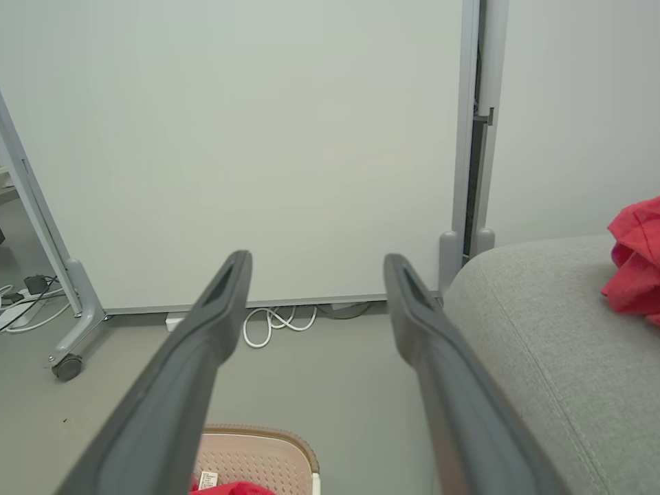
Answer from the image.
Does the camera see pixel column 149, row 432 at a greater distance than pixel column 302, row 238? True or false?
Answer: False
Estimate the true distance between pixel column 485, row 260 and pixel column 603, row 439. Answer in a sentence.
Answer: The Euclidean distance from pixel column 485, row 260 to pixel column 603, row 439 measures 277 millimeters.
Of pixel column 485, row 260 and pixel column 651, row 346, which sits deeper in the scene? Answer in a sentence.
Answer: Of pixel column 485, row 260 and pixel column 651, row 346, the more distant from the viewpoint is pixel column 485, row 260.
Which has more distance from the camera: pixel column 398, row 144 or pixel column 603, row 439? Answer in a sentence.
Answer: Between pixel column 398, row 144 and pixel column 603, row 439, the one that lies farther from the camera is pixel column 398, row 144.
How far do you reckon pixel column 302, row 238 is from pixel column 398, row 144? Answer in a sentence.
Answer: The Euclidean distance from pixel column 302, row 238 to pixel column 398, row 144 measures 302 millimeters.
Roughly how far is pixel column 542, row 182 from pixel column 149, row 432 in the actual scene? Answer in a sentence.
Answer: A string stretched from pixel column 542, row 182 to pixel column 149, row 432 would measure 844 millimeters.
